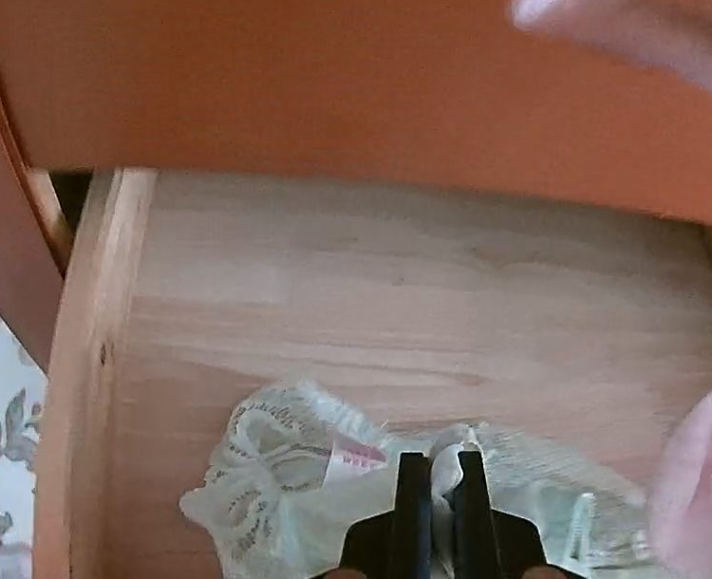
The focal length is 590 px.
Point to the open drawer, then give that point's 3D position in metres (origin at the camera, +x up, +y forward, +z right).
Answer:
(91, 427), at (-0.048, 0.190, -0.096)

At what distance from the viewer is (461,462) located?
115mm

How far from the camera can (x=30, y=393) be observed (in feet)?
1.304

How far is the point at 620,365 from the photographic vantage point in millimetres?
286

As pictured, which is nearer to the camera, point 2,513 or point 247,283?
point 247,283

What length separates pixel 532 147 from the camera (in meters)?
0.172

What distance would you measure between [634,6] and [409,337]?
185 millimetres

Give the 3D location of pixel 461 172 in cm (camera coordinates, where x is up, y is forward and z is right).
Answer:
(3.8, 18.2, 3.3)

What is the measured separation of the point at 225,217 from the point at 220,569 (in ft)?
0.551

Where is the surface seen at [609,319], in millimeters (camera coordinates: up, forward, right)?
(-16, 300, 140)

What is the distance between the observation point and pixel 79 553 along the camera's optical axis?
161 mm

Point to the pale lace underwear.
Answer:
(269, 483)

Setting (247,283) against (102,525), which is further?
(247,283)

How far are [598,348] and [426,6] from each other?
0.724ft

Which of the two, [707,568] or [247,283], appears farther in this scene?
[247,283]

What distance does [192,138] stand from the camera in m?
0.165

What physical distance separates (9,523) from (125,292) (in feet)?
0.814

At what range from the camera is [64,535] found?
15.0 cm

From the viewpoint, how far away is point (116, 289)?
22.7 cm
